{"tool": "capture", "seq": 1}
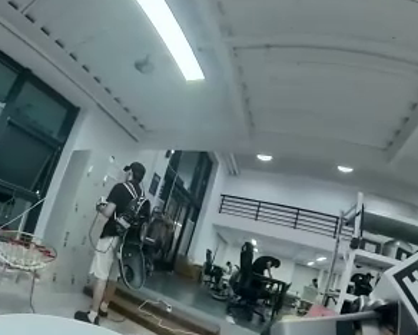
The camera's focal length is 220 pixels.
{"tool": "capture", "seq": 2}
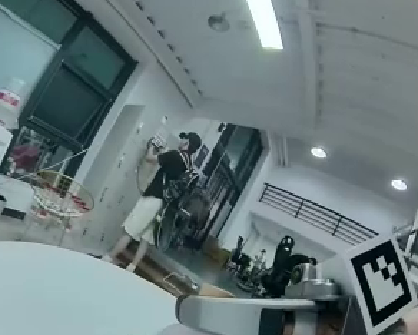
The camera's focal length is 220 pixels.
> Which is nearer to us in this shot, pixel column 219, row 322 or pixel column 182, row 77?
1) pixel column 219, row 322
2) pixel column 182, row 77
1
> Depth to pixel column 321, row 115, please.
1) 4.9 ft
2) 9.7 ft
2
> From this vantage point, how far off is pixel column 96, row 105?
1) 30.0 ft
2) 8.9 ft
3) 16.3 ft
2
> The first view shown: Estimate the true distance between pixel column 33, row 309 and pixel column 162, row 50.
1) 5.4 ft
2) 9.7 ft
2
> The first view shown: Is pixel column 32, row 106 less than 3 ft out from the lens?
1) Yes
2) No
2
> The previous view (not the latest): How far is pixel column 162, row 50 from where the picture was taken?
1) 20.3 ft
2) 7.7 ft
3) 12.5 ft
2
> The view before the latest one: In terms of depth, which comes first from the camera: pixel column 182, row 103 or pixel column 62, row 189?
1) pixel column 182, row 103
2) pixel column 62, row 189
2
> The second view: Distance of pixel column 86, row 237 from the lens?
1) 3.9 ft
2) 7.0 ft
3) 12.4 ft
2
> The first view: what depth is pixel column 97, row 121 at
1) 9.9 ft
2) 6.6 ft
1
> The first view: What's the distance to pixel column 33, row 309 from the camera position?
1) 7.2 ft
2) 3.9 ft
2
